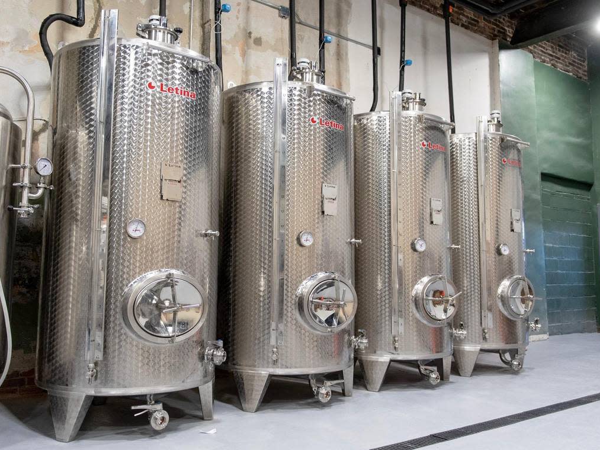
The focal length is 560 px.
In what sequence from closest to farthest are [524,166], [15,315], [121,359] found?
[121,359], [15,315], [524,166]

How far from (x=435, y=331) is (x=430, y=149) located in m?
1.48

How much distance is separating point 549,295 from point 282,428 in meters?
6.07

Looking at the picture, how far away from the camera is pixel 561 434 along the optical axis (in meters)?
3.11

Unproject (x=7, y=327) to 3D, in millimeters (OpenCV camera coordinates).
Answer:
(-1457, 513, 2775)

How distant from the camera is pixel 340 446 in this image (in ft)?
9.31

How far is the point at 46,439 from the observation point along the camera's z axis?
2890 mm

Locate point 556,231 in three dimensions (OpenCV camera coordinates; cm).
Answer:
(380, 9, 826)

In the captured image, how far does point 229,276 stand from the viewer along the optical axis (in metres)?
3.83

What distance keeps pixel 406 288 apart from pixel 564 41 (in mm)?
6631

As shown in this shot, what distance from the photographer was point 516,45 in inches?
305

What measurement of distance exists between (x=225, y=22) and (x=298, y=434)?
3572 mm

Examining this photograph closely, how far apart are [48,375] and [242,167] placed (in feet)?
5.75

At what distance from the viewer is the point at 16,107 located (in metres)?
3.91

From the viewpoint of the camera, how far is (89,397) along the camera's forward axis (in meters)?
2.93

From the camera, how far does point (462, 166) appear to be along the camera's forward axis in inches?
208

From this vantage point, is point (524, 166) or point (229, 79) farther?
point (524, 166)

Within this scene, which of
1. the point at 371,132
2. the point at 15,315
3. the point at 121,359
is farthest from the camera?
the point at 371,132

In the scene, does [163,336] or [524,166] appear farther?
[524,166]

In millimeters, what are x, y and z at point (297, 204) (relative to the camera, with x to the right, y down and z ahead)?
(-16, -137, 3740)

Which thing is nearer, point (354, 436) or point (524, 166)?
point (354, 436)

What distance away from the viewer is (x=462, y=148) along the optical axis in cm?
530

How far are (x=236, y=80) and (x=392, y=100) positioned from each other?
1.43 meters
